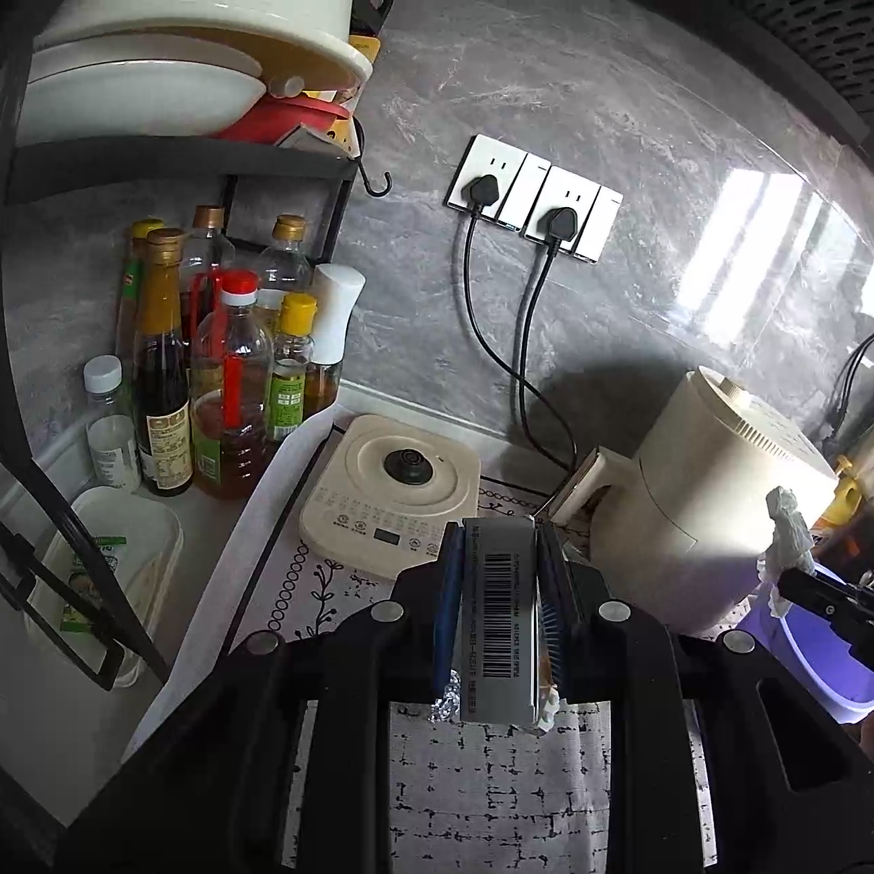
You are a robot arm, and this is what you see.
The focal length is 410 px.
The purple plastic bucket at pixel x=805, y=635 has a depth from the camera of 13.2 inches.
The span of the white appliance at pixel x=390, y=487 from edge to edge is 5.7 inches.
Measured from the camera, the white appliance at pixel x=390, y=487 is 16.8 inches away.
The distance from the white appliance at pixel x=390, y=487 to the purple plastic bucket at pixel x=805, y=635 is 20.1 inches.
